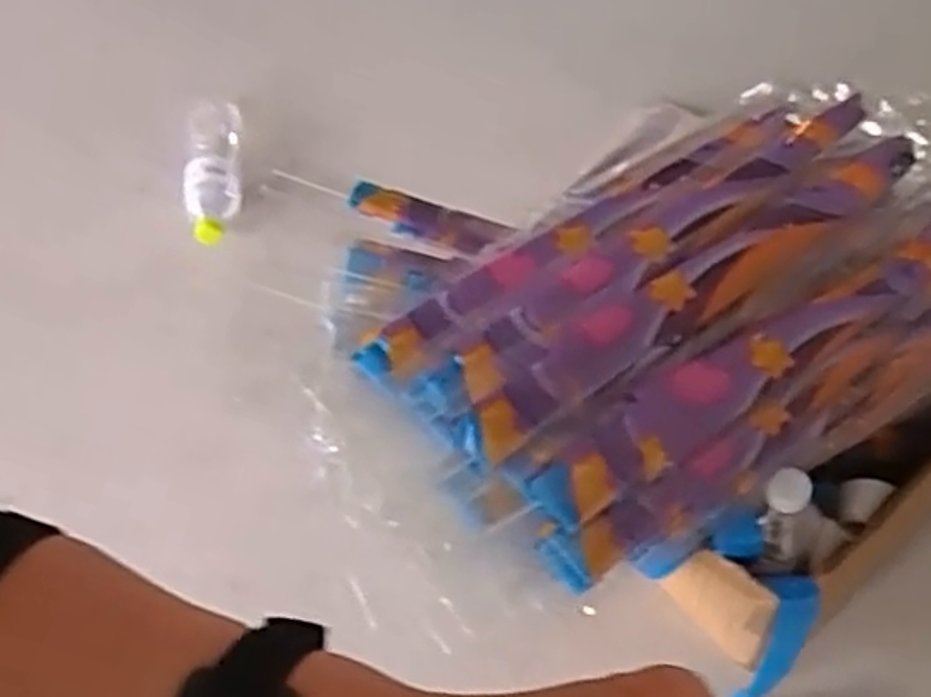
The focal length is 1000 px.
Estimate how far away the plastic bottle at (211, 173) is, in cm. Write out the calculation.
Edges: (212, 101), (211, 245)
Physical size ~ 18.2 cm
Apparent size = sqrt((212 - 211)**2 + (245 - 101)**2) = 144 px
Distance = focal length * physical size / apparent size = 1000 * 18.2 / 144 = 126.4 cm
